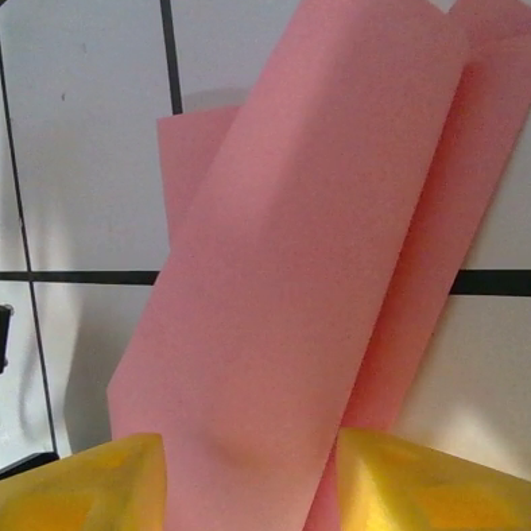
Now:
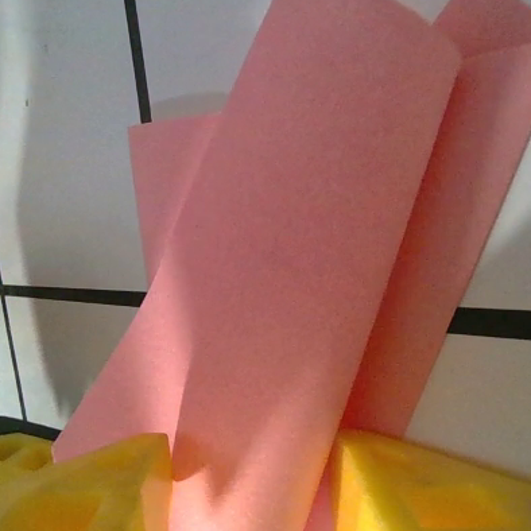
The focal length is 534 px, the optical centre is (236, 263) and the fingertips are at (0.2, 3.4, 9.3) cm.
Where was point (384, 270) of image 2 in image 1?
[395, 245]
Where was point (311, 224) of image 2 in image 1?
[327, 203]
